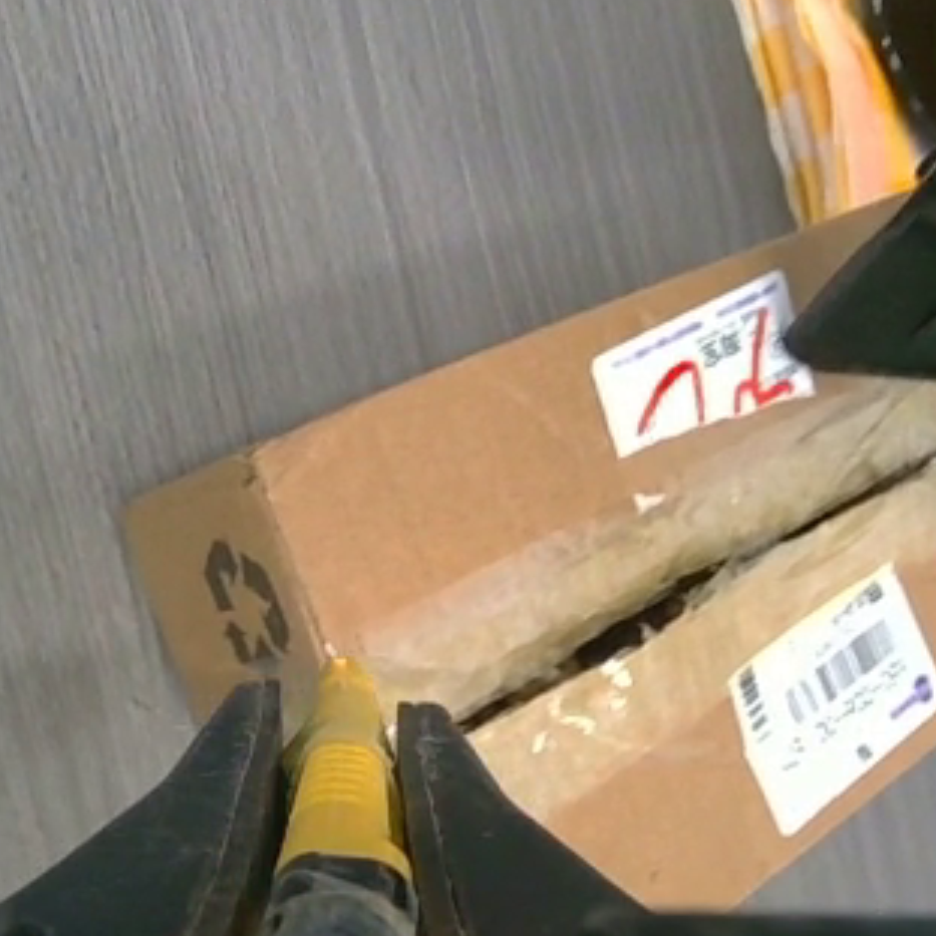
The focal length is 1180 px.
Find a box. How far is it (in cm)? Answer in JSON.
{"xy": [705, 591], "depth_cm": 28.8}
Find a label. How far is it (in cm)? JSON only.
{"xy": [847, 684], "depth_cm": 31.2}
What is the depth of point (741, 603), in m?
0.293
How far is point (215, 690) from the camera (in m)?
0.301
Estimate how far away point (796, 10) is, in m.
0.432
